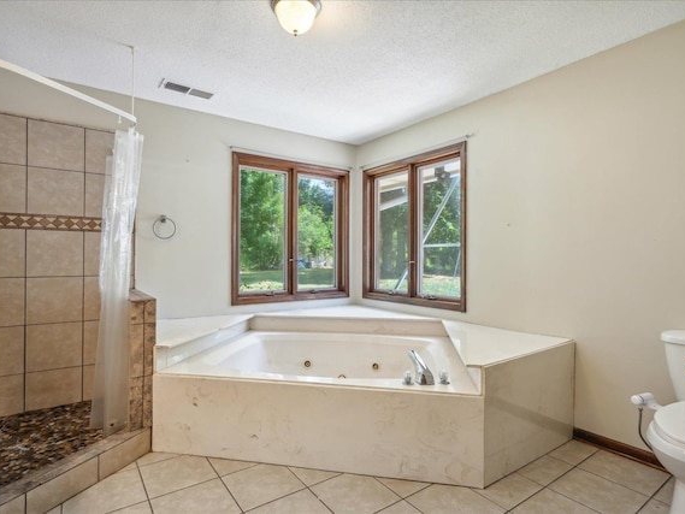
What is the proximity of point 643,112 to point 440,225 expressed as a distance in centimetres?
151

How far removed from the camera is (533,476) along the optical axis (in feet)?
6.15

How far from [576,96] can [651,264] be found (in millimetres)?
1068

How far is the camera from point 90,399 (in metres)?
2.48

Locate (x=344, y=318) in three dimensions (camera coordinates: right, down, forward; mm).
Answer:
(17, 498, 3005)

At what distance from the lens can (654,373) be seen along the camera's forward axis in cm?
195

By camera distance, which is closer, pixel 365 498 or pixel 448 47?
pixel 365 498

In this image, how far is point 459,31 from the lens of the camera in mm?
1931

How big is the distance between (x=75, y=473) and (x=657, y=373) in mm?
2863

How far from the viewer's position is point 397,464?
1818 mm

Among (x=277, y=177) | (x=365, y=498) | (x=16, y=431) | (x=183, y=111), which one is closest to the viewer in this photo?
(x=365, y=498)

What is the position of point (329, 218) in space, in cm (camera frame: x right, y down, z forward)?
(-14, -40, 384)

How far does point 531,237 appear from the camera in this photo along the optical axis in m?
2.50

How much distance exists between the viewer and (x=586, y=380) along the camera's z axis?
2.22 meters

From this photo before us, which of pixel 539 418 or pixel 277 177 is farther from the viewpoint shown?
pixel 277 177

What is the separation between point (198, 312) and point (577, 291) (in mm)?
2714

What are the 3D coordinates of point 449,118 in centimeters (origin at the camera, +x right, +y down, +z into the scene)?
(86, -112, 300)

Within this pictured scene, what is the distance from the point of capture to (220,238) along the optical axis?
3126mm

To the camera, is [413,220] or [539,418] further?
[413,220]

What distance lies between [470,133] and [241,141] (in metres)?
1.90

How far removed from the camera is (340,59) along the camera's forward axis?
220 cm

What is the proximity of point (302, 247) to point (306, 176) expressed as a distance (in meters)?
0.71

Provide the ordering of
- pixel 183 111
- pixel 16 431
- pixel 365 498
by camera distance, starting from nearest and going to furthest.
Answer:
pixel 365 498 < pixel 16 431 < pixel 183 111
